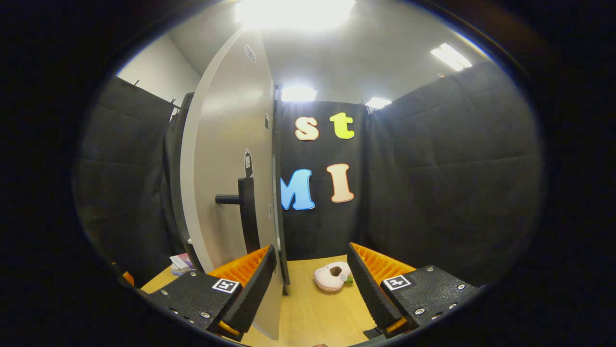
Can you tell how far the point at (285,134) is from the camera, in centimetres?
Approx. 109.1 cm.
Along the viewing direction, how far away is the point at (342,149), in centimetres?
Approx. 111.8 cm.
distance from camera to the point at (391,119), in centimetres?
Approx. 93.3 cm.
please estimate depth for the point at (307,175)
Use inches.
Approx. 41.4 in.
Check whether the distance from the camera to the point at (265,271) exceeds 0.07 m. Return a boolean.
True
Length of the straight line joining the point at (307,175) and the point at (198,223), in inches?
Approx. 38.0 in.
